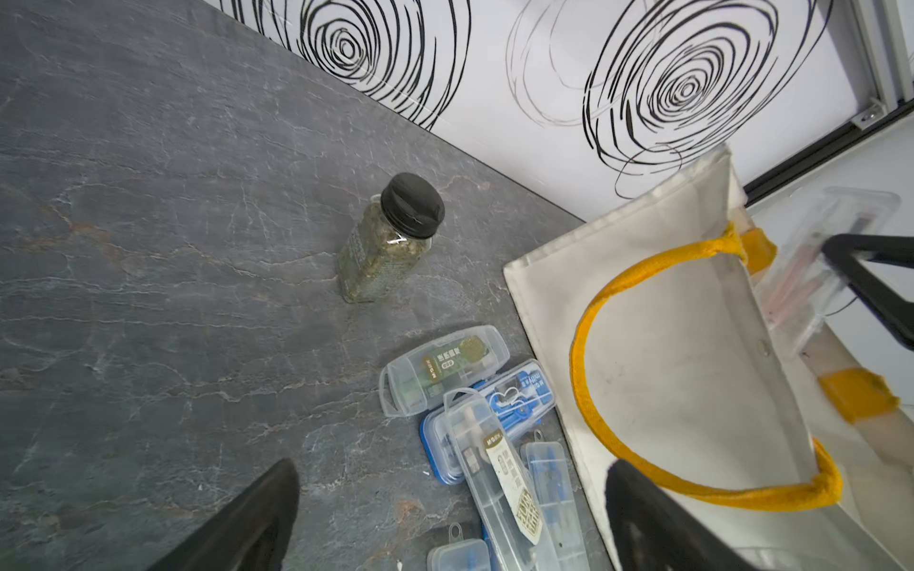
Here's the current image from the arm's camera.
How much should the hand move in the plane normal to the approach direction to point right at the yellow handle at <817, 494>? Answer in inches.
8.6 to the right, 4.0 down
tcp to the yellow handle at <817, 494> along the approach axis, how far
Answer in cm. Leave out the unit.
5.7
